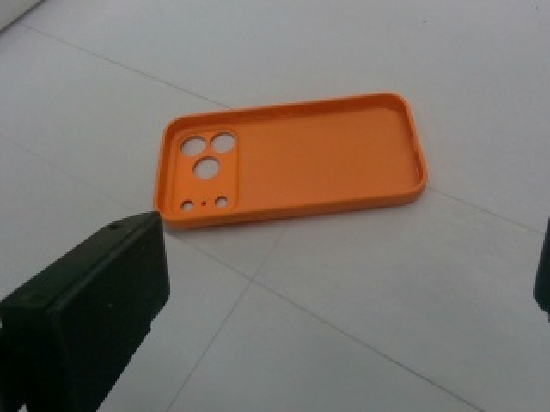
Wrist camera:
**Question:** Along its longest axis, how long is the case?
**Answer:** 15.9 centimetres

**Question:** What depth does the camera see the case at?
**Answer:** 22.9 centimetres

